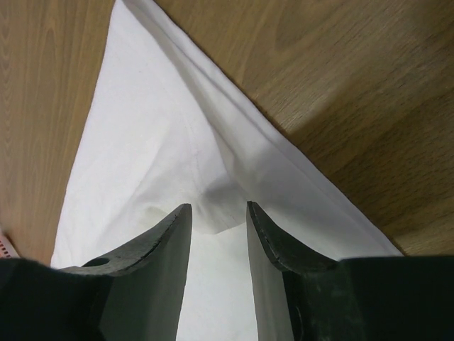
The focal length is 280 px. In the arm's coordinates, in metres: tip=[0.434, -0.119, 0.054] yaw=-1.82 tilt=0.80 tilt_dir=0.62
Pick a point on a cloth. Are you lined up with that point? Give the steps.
Cloth: at (213, 192)
Going straight down, the gripper lands at: (239, 195)
Offset right in the picture ≈ -0.020 m
Offset up in the picture ≈ -0.003 m
Picture right, in the arm's axes = (cos(yaw), sin(yaw)) = (cos(-1.82), sin(-1.82)) = (-0.247, -0.969)
Picture up, in the arm's axes = (-sin(yaw), cos(yaw)) = (0.969, -0.247)
Move = offset right × picture right + offset up × picture up = -0.020 × (-0.247, -0.969) + (-0.003) × (0.969, -0.247) = (0.002, 0.020) m
Goal = tip + move = (0.434, -0.119) + (0.002, 0.020) = (0.436, -0.099) m
Length of the move = √(0.002² + 0.020²) = 0.02010 m
Lined up (within 0.02 m)? 0.02010 ≥ 0.02, so no
